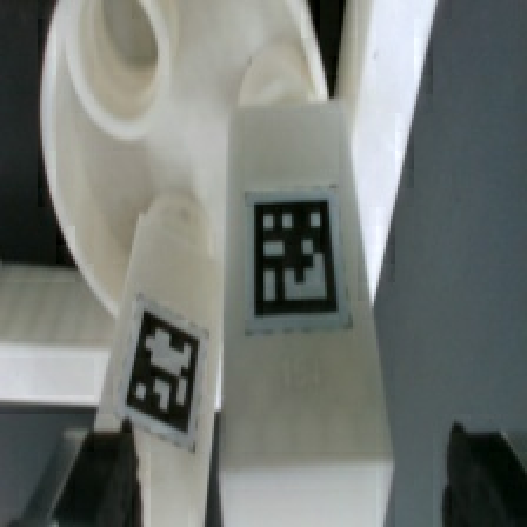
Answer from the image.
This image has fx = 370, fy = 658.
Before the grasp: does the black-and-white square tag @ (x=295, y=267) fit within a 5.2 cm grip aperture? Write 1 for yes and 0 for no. 1
